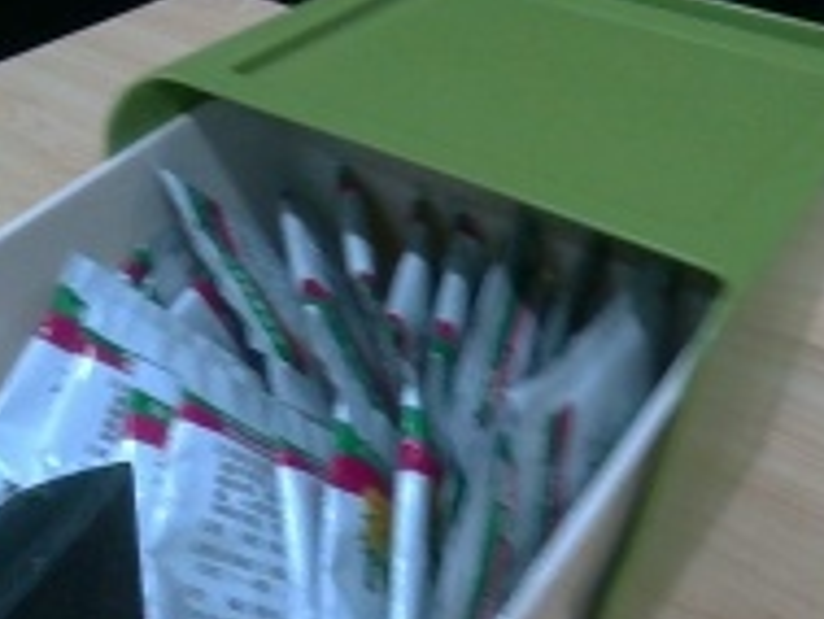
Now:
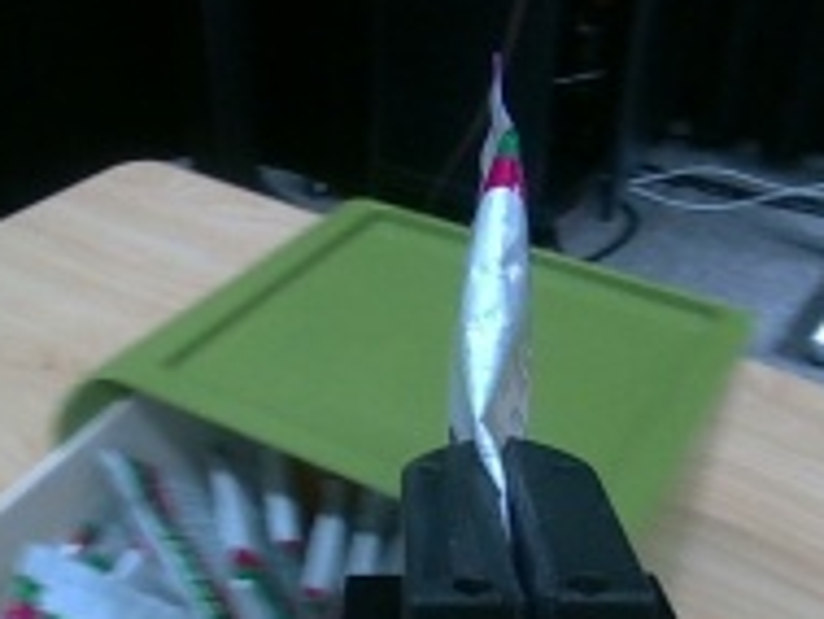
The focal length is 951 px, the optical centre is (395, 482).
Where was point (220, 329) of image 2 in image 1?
[296, 45]
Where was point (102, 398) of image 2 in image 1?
[161, 110]
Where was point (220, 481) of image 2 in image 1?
[287, 222]
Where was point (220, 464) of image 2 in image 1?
[287, 207]
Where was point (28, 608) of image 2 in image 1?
[71, 323]
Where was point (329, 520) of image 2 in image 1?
[413, 260]
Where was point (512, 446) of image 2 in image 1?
moved
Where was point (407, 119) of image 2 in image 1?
hidden
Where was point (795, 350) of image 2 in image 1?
out of view
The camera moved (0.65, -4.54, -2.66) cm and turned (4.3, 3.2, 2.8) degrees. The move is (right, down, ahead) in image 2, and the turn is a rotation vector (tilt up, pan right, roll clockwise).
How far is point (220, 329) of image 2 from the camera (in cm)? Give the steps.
Same point in image 1: (296, 45)
Lens distortion: small
Without the rotation = (296, 45) rotated by (-4.3, -3.2, -2.8) degrees = (227, 132)
Parallax in y = 132 - 329 = -197 px
Pixels from centre = 132 - 482 = -350 px
Depth = (focal length * move down - pixels from centre * move ahead) / parallax = (951 * (-4.54) - (-350) * (-2.66)) / (-197) = (-4317.54 - 931) / (-197) = -5248.54 / (-197) = 26.6 cm
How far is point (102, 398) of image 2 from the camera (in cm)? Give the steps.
Same point in image 1: (161, 110)
Lens distortion: small
Without the rotation = (161, 110) rotated by (-4.3, -3.2, -2.8) degrees = (95, 198)
Parallax in y = 198 - 398 = -200 px
Pixels from centre = 198 - 482 = -284 px
Depth = (focal length * move down - pixels from centre * move ahead) / parallax = (951 * (-4.54) - (-284) * (-2.66)) / (-200) = (-4317.54 - 755.44) / (-200) = -5072.98 / (-200) = 25.4 cm
